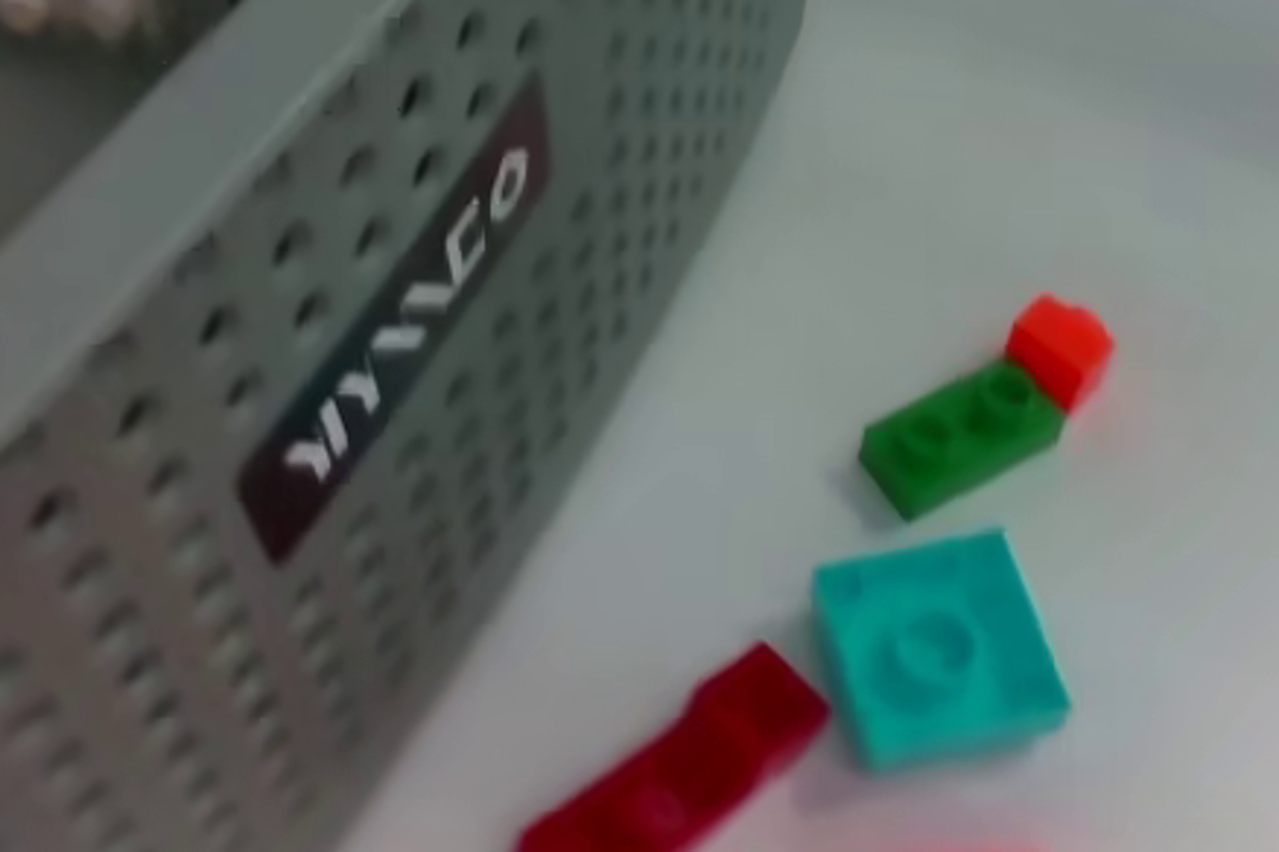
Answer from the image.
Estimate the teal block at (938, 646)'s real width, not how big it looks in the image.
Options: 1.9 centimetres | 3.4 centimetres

3.4 centimetres

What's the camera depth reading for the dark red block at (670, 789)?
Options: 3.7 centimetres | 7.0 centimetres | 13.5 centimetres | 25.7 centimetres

25.7 centimetres

